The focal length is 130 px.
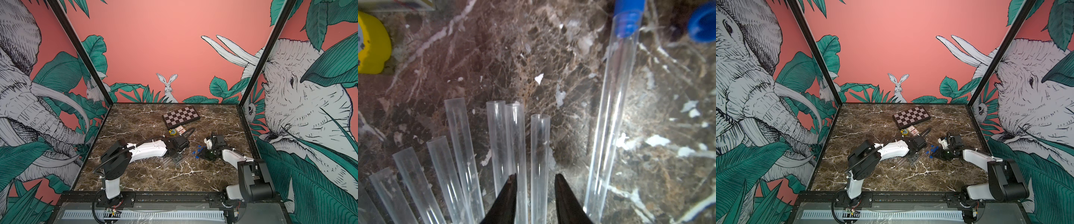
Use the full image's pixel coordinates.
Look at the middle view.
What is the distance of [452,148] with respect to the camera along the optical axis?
0.12 m

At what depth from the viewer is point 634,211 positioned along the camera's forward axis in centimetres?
10.7

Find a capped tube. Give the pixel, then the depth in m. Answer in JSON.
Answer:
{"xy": [611, 116], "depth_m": 0.096}

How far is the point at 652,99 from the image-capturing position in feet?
0.30

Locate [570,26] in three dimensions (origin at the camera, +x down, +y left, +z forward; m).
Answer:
(-0.056, -0.026, 0.091)

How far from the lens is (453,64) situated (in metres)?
0.11

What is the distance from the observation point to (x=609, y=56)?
9.0 centimetres

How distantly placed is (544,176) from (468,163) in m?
0.07

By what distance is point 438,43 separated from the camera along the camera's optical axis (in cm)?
11.0

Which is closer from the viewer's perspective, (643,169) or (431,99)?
(643,169)

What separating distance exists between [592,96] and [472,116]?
10.4cm

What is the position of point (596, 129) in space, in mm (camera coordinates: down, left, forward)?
(15, -50, 100)

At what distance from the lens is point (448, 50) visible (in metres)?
0.11

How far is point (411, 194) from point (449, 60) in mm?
152

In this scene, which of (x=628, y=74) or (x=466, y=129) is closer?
(x=628, y=74)

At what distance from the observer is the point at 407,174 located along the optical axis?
13.8 cm

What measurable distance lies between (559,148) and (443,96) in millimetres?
116
